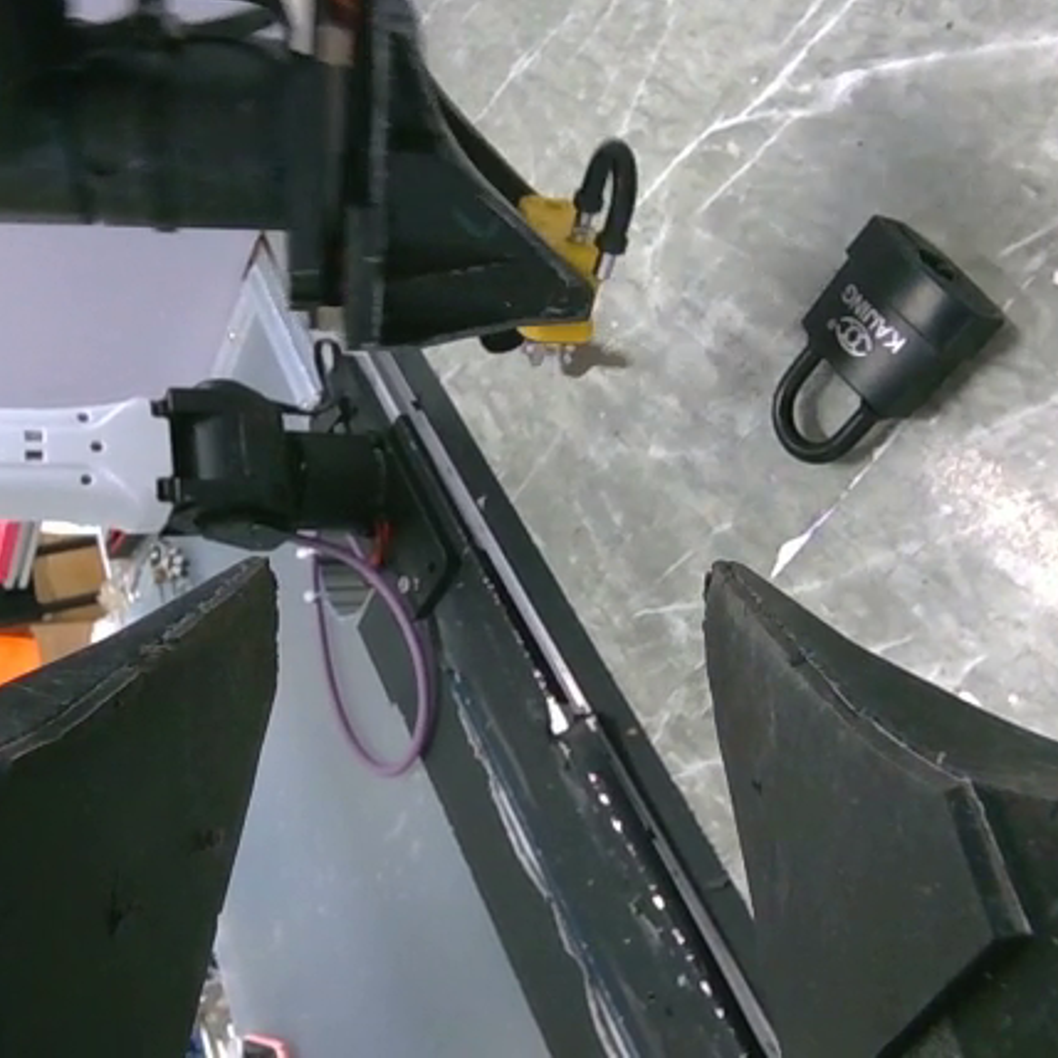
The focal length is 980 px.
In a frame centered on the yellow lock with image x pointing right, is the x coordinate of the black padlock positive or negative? positive
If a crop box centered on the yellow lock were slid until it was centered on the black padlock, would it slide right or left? right
